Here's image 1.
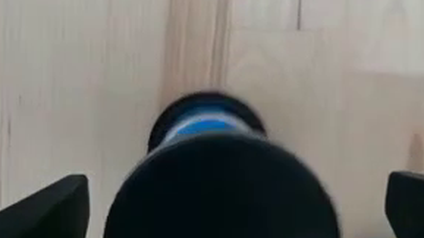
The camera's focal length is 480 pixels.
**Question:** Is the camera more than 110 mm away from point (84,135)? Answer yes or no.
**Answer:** Yes

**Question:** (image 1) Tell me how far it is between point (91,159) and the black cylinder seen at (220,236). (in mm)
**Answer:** Best guess: 109 mm.

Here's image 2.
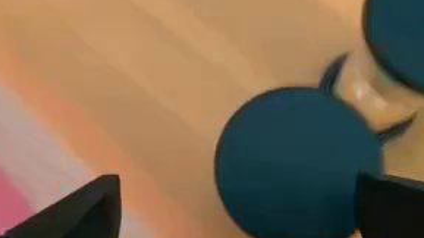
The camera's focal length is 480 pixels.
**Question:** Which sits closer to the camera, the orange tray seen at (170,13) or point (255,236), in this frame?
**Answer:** Point (255,236) is closest.

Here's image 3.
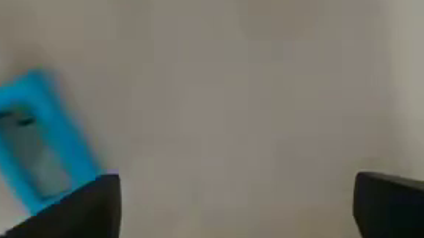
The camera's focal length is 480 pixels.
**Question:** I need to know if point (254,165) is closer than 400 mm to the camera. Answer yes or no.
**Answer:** Yes

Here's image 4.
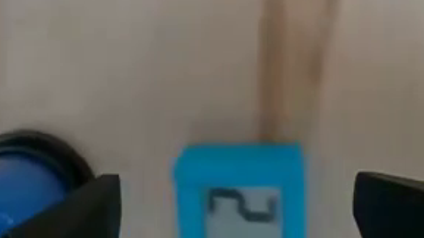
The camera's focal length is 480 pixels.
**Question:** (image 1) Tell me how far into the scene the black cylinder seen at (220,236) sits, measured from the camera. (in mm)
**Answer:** Maybe 89 mm.

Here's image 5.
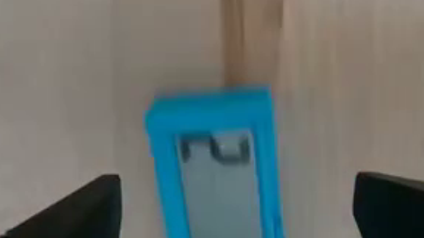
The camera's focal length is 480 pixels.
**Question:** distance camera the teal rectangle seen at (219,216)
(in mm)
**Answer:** Maybe 140 mm.

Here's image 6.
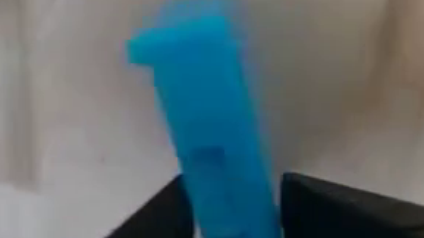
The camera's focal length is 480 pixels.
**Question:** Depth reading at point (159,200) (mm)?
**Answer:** Its depth is about 88 mm.

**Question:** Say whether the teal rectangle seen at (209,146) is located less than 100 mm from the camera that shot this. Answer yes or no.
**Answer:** Yes

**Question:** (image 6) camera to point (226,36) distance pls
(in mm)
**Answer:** It's 79 mm away.

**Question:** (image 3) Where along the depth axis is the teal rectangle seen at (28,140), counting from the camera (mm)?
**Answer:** It's 198 mm away.

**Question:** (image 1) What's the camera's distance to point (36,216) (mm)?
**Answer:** That's 82 mm.

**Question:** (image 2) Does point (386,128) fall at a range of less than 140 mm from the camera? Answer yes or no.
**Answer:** No

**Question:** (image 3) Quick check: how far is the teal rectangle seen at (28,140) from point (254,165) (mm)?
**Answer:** It comes to 97 mm.

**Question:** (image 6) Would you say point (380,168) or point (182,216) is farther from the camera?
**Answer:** Farther: point (380,168)

